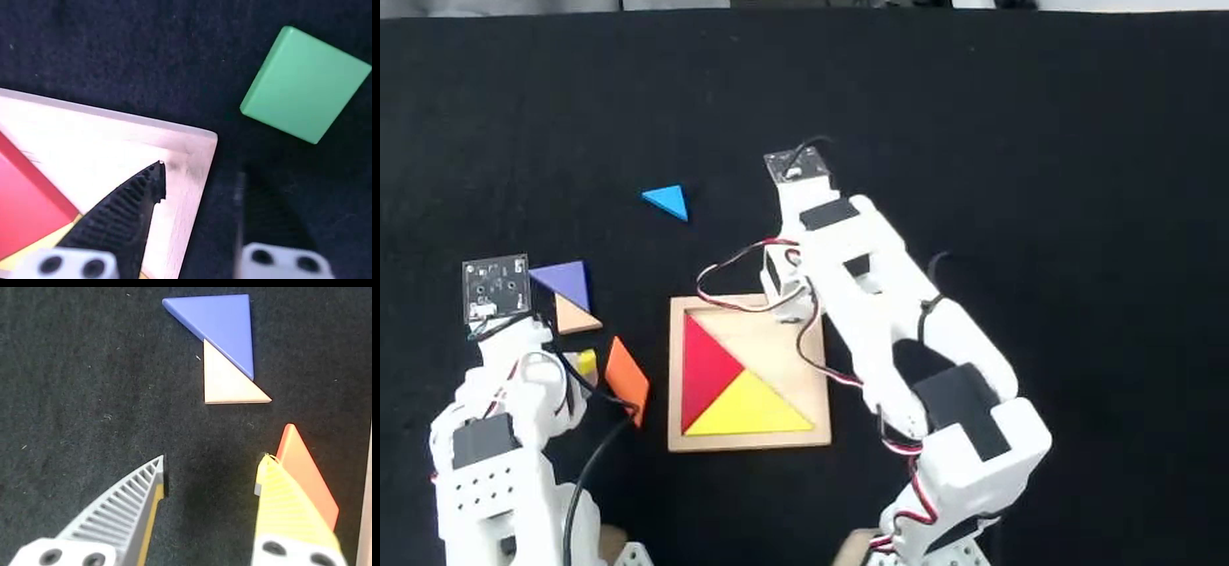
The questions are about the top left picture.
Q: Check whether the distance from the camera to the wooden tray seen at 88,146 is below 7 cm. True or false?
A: False.
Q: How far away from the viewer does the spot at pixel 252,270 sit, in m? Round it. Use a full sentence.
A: Looking through the camera, the spot at pixel 252,270 is about 0.07 m away.
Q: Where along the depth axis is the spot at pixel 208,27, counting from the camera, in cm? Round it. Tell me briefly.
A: The depth of the spot at pixel 208,27 is 10 cm.
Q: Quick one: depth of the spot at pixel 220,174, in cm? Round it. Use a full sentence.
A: The spot at pixel 220,174 has a depth from the camera of 13 cm.
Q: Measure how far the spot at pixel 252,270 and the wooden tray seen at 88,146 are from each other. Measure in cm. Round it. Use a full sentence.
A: Measured point to point, the spot at pixel 252,270 and the wooden tray seen at 88,146 are 9 cm apart.
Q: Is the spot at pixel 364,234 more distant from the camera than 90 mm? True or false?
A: True.
